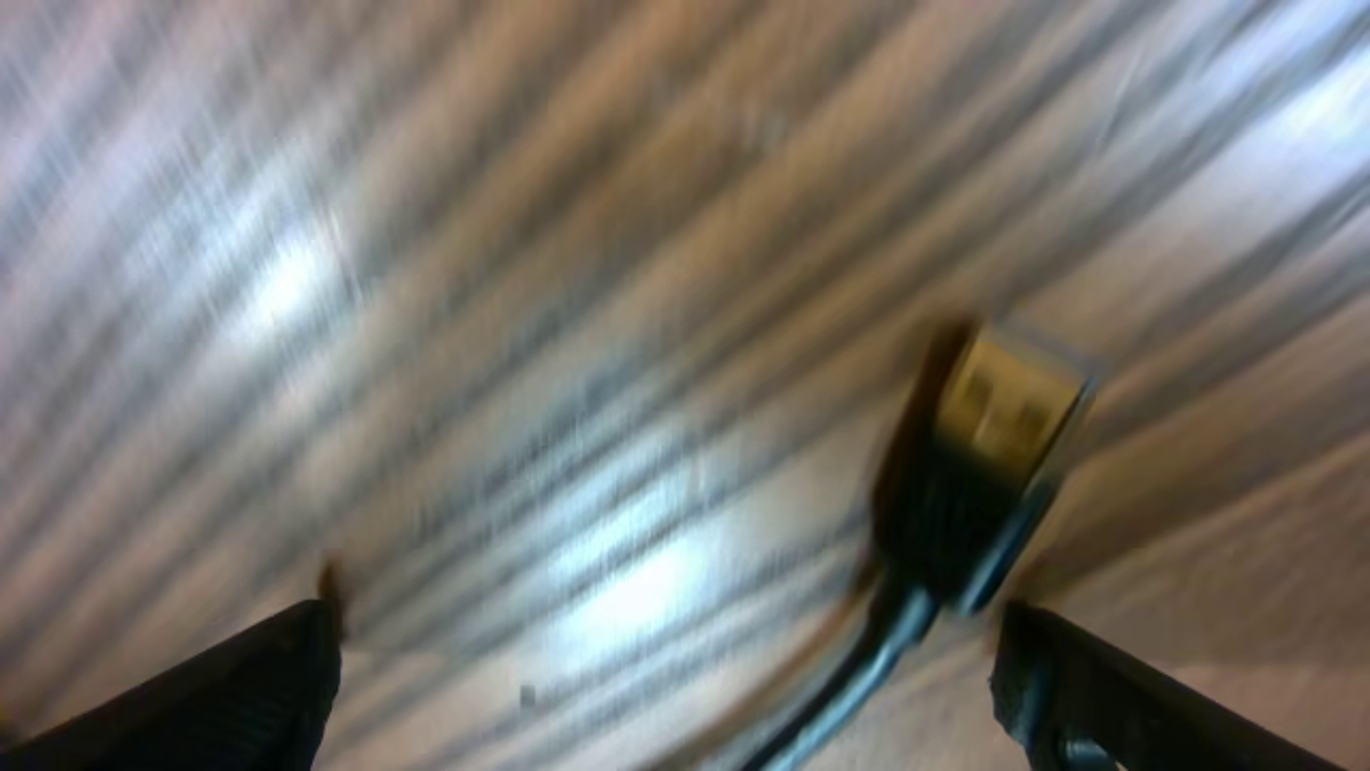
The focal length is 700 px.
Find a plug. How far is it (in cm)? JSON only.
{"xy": [972, 482], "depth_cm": 7.5}
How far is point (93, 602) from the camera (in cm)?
9.7
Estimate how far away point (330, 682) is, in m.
0.094
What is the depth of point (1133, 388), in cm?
7.7
